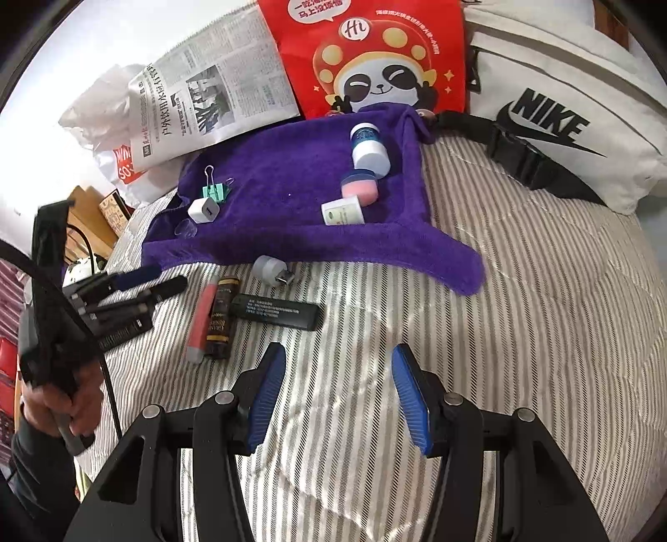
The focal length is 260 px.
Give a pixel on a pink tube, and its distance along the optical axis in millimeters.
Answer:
[200, 321], 212 millimeters

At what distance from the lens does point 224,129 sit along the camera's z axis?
0.997ft

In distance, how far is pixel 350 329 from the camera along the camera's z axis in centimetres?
18.5

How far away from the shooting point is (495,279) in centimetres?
17.3

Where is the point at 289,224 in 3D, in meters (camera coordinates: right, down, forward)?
(-0.050, -0.059, 0.249)

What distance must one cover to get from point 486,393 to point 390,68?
34.4 centimetres

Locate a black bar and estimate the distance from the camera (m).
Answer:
[277, 311], 0.196 m

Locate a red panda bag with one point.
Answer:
(375,58)

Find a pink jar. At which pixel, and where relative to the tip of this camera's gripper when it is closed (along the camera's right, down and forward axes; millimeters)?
[359, 186], offset (18, -126, 96)

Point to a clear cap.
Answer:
[186, 228]

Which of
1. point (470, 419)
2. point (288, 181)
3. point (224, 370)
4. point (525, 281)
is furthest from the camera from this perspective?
point (288, 181)

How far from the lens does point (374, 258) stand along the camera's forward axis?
200mm

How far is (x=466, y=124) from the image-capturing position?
0.251 m

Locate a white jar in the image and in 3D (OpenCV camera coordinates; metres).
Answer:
(342, 211), at (0.003, -0.059, 0.203)

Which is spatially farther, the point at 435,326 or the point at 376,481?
the point at 435,326

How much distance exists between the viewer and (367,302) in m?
0.191

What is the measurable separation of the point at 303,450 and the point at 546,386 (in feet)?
0.576

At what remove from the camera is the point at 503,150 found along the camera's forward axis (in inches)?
8.27

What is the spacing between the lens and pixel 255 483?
13.9 cm

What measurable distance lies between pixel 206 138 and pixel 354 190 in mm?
265

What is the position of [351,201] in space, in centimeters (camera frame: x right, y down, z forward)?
(1.0, -6.8, 20.3)

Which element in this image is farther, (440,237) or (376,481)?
(440,237)

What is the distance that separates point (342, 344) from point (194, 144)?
0.356 meters
